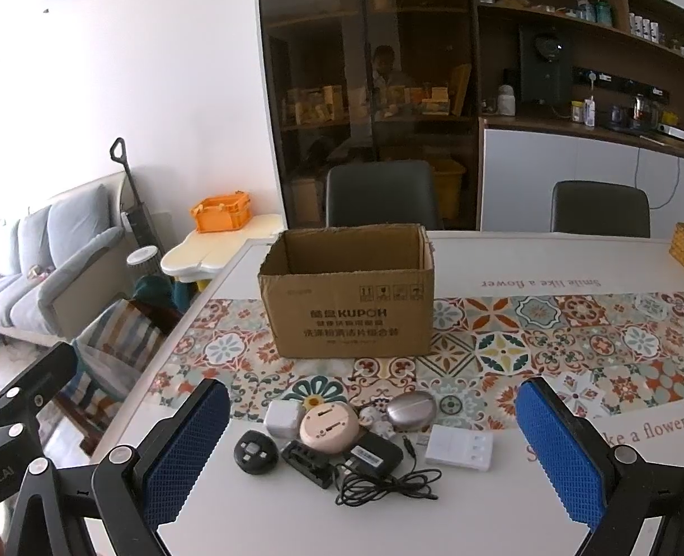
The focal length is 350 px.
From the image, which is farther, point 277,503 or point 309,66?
point 309,66

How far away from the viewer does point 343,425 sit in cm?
36.7

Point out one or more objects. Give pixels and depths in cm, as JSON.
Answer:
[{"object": "white cube charger", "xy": [282, 417], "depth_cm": 39.6}, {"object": "silver oval case", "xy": [411, 408], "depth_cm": 38.6}, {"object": "black clip", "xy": [307, 461], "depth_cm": 32.8}, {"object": "open cardboard box", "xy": [348, 290], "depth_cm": 43.7}, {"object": "white table", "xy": [311, 540], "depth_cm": 27.9}, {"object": "white flat block", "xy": [459, 448], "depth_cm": 33.8}]

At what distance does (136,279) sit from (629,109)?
2582 mm

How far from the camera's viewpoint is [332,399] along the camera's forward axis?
447 mm

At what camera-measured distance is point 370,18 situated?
1.069m

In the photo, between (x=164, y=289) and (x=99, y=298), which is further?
(x=99, y=298)

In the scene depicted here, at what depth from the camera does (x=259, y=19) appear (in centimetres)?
107.3

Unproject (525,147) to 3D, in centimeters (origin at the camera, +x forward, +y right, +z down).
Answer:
(107.7, 66.6, -48.9)

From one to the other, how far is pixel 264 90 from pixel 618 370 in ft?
4.766

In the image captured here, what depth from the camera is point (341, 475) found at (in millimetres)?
345

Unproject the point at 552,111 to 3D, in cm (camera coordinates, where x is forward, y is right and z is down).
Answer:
(125.8, 96.5, -79.6)

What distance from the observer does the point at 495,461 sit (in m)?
0.326

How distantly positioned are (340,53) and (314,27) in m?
0.162

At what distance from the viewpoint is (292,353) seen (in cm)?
50.9

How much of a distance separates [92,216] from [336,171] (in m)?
1.750

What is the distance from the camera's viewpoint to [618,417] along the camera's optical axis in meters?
0.322

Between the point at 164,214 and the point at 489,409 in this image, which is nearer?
the point at 489,409
